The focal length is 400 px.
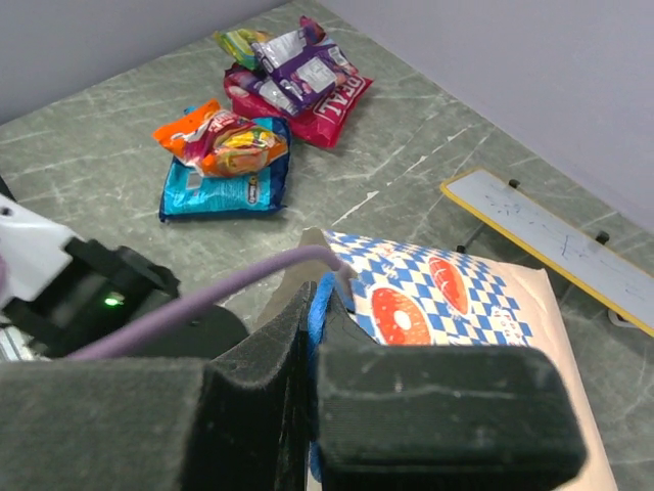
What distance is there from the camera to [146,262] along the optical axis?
286mm

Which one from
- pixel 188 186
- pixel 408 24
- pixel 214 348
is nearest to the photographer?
pixel 214 348

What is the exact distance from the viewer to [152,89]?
2.368 ft

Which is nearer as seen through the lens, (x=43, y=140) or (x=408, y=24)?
(x=43, y=140)

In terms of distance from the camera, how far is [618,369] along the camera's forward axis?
1.668ft

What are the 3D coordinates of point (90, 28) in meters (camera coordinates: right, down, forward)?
(-0.419, -0.368, 0.682)

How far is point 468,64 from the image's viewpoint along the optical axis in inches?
27.60

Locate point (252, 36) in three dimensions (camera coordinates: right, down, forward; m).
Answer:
(-0.136, -0.343, 0.663)

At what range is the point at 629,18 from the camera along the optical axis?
49.7 centimetres

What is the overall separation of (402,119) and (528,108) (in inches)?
8.24

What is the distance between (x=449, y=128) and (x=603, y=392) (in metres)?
0.463

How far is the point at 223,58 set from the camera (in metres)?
0.776

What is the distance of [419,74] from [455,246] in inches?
15.20

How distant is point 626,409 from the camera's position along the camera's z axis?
0.485 m

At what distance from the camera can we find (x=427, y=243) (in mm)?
588

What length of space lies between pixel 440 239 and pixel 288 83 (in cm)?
33.1

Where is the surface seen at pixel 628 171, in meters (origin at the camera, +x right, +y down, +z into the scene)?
(0.443, -0.107, 0.598)

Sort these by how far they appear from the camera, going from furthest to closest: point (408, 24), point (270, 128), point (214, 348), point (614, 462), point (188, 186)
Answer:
point (408, 24) → point (270, 128) → point (188, 186) → point (614, 462) → point (214, 348)

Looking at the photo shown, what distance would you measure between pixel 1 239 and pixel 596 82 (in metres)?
0.692

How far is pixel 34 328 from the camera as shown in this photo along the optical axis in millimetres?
230

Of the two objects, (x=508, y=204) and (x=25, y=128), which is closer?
(x=508, y=204)

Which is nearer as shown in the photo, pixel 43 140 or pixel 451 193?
pixel 451 193

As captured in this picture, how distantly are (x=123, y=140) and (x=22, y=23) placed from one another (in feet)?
0.722
